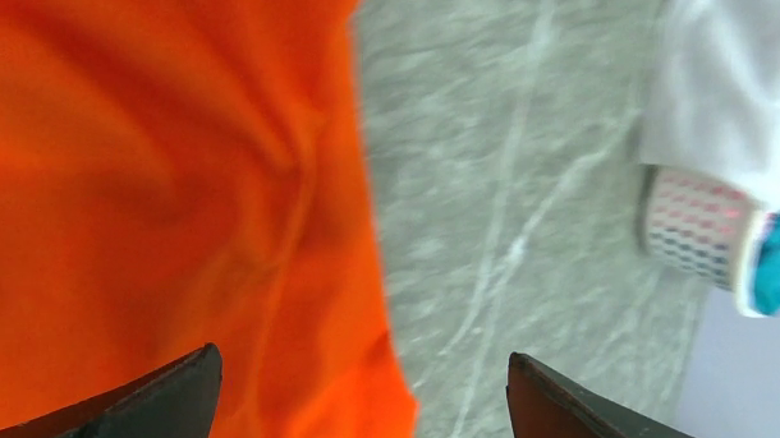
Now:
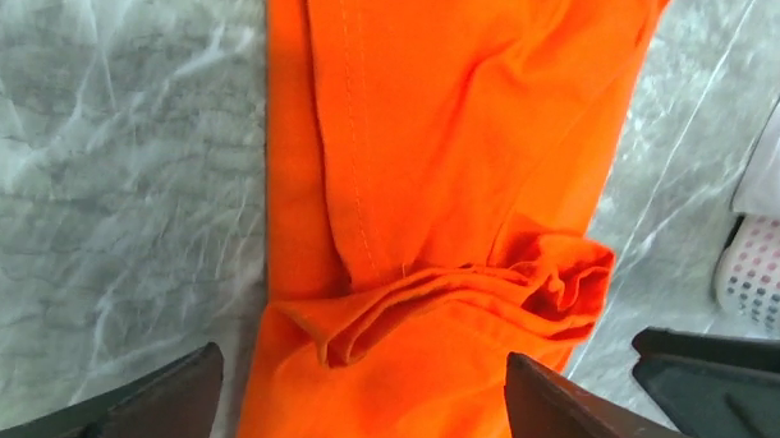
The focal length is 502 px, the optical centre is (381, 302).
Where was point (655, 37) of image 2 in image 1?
[412, 54]
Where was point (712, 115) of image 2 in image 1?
[556, 85]
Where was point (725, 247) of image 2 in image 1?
[641, 199]
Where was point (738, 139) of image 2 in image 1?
[612, 89]
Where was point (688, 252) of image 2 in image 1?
[587, 228]
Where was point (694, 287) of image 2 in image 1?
[615, 254]
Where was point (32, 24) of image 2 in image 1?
out of view
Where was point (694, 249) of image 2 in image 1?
[596, 221]
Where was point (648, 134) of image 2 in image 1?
[458, 153]
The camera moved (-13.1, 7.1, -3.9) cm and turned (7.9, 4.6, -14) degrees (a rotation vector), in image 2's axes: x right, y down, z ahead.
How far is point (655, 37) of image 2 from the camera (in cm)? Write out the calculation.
In image 1: (412, 54)
Lens distortion: small
Corrected for the turn = (412, 54) rotated by (-7.9, -4.6, 14) degrees = (419, 145)
Shift in x = 419 - 655 = -236 px
Pixels from centre = 419 - 381 = 38 px
Depth = (focal length · move right - pixels from centre · move ahead) / shift = (502 · (-13.1) - 38 · (-3.9)) / (-236) = (-6576.2 - (-148.2)) / (-236) = -6428 / (-236) = 27.2 cm
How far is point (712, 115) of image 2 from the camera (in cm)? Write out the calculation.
In image 1: (556, 85)
Lens distortion: small
Corrected for the turn = (556, 85) rotated by (-7.9, -4.6, 14) degrees = (542, 207)
Shift in x = 542 - 712 = -170 px
Pixels from centre = 542 - 381 = 161 px
Depth = (focal length · move right - pixels from centre · move ahead) / shift = (502 · (-13.1) - 161 · (-3.9)) / (-170) = (-6576.2 - (-627.9)) / (-170) = -5948.3 / (-170) = 35.0 cm
